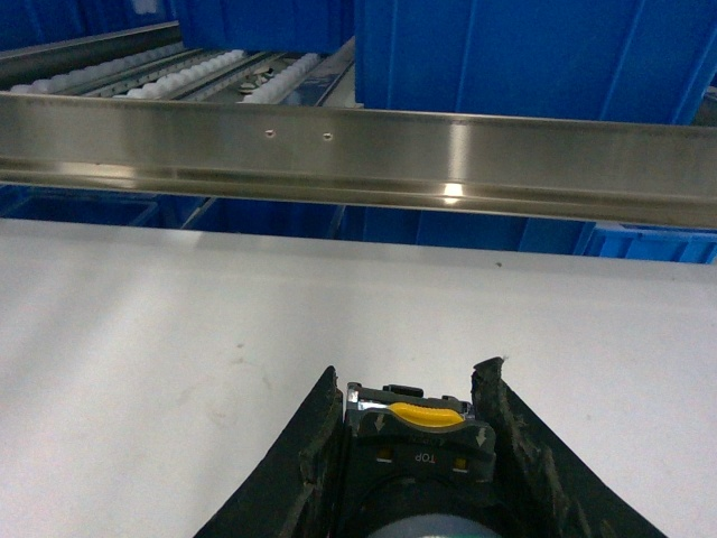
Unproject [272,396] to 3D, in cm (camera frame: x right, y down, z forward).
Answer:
(-8.5, 10.7, 39.5)

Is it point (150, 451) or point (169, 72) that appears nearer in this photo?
point (150, 451)

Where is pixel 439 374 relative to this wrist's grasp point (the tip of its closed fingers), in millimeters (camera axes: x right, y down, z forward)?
(55, 70, 316)

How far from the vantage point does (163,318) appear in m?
0.461

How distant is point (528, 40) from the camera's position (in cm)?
39.4

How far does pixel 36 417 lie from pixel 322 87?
41.4 cm

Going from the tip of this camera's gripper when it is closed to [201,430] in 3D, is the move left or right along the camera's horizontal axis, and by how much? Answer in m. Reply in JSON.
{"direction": "left", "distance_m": 0.149}

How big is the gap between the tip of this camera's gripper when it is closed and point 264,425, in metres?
0.308

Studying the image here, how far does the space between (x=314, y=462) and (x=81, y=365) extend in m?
0.441

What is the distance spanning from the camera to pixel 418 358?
1.413ft

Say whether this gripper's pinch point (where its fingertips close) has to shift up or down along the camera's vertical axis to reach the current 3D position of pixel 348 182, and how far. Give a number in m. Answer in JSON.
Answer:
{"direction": "up", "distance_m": 0.117}

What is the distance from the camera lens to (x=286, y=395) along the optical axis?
15.60 inches

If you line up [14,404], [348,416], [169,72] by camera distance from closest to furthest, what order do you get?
[348,416], [14,404], [169,72]

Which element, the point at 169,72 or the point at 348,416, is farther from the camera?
the point at 169,72

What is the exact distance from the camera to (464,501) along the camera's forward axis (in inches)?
2.92

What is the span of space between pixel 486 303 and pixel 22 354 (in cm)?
46.2

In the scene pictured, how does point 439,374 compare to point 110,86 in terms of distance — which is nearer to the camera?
point 439,374

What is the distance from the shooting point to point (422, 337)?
0.449 m

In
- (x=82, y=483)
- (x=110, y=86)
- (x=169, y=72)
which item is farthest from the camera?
(x=169, y=72)

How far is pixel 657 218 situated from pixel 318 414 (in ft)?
1.648

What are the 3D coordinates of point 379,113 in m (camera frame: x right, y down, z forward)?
(0.008, -0.147, 0.411)

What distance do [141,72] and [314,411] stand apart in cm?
90.4

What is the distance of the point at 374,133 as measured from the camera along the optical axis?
42.4cm

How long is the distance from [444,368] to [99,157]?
1.360 feet

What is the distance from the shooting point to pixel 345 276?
0.512 meters

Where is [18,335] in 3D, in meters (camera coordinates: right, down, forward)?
(-0.349, 0.061, 0.445)

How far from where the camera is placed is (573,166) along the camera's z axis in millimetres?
430
